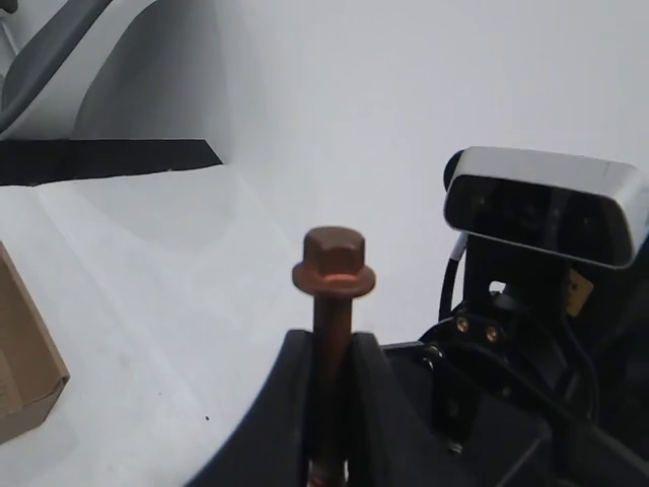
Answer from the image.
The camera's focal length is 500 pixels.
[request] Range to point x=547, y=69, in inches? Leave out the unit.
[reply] 17.4
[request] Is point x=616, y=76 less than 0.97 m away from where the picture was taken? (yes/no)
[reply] Yes
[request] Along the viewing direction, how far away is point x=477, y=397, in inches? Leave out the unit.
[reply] 6.9
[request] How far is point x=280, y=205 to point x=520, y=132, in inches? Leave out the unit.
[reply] 10.9
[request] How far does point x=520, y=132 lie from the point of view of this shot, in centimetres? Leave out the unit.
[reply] 46.1
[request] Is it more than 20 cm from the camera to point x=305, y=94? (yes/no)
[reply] Yes
